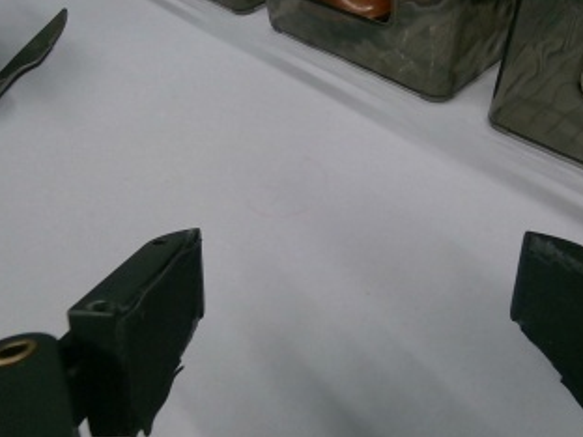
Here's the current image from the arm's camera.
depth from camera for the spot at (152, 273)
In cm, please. 7.3 centimetres.
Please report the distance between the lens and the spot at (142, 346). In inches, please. 2.6 inches or so.
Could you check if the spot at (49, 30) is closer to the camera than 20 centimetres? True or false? False
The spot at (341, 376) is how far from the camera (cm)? Maybe 13.1 centimetres.
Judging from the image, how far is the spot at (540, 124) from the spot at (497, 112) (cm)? Best guess: 2.1 centimetres.
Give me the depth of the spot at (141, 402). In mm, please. Approximately 67 millimetres.
